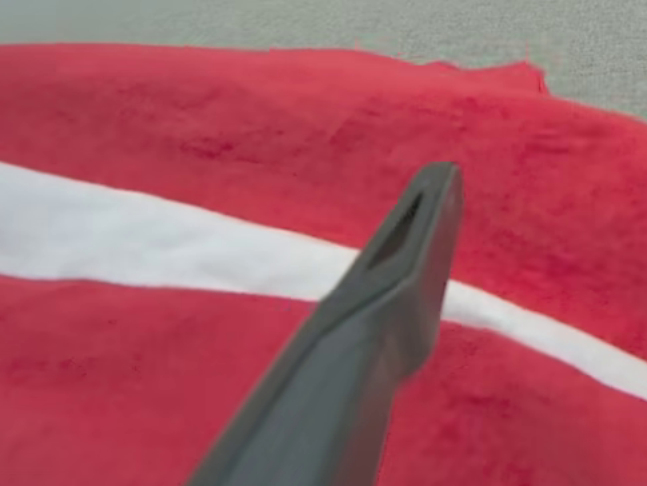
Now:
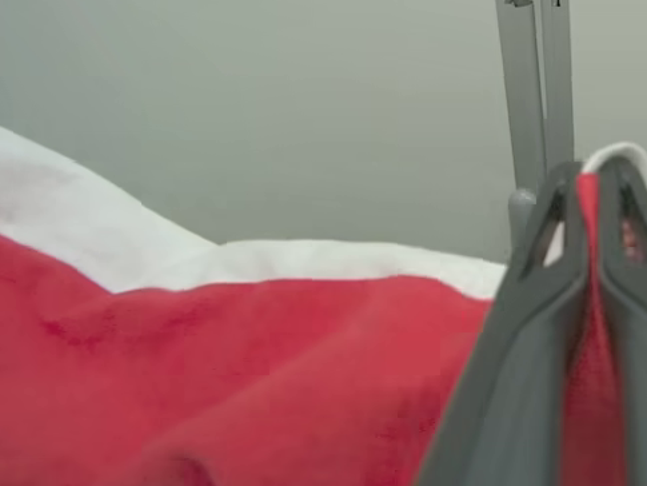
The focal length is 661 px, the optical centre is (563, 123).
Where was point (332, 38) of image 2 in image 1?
out of view
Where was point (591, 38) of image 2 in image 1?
out of view
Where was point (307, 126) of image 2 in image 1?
out of view
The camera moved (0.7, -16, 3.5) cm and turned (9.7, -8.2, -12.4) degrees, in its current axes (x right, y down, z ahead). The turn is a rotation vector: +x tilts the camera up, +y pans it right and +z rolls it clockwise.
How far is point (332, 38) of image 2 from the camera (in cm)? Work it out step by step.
In image 1: out of view, so can't triangulate
Depth by eye ≈ 74.7 cm
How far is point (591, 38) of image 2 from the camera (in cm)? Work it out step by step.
In image 1: out of view, so can't triangulate
Depth by eye ≈ 66.6 cm
